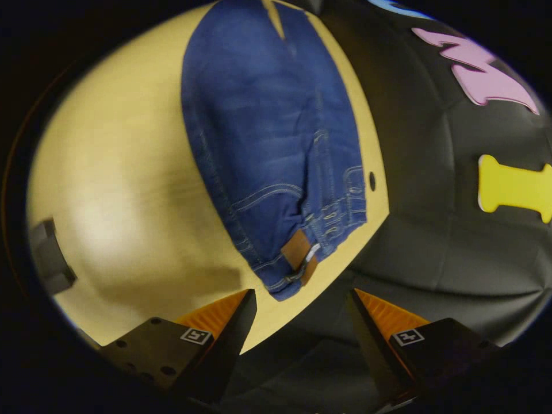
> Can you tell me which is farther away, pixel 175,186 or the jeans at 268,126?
the jeans at 268,126
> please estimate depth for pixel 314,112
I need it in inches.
roughly 9.1 inches
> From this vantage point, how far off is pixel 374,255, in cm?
roughly 55.4 centimetres
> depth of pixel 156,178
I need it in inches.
roughly 4.5 inches
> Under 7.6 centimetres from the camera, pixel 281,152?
nope
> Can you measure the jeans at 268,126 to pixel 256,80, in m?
roughly 0.068 metres
